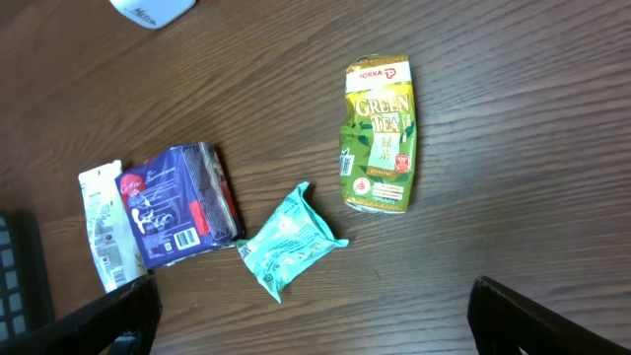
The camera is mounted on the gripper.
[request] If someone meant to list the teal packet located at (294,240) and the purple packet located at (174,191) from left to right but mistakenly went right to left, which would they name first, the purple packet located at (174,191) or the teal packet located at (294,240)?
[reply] the teal packet
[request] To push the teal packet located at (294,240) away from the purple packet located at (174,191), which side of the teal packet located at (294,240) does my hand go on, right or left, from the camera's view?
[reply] left
